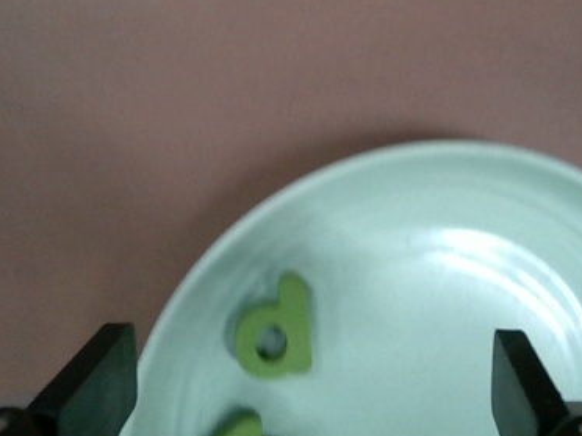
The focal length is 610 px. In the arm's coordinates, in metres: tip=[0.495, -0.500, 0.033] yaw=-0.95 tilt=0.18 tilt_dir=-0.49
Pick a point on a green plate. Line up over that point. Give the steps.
Green plate: pixel (427, 246)
Spot straight below the gripper: (307, 322)
Gap right in the picture ~ 0.042 m
Gap up in the picture ~ 0.021 m
Picture right, in the arm's axes = (cos(yaw), sin(yaw)) = (cos(-0.95), sin(-0.95)) = (0.582, -0.813)
Picture up, in the arm's axes = (-sin(yaw), cos(yaw)) = (0.813, 0.582)
Move = gap right * picture right + gap up * picture up = 0.042 * (0.582, -0.813) + 0.021 * (0.813, 0.582) = (0.042, -0.022) m
Target = tip + move = (0.495, -0.500) + (0.042, -0.022) = (0.537, -0.522) m
Length of the move = sqrt(0.042**2 + (-0.022)**2) = 0.047 m
Lined up before the move (within 0.02 m)? 0.047 >= 0.02, so no
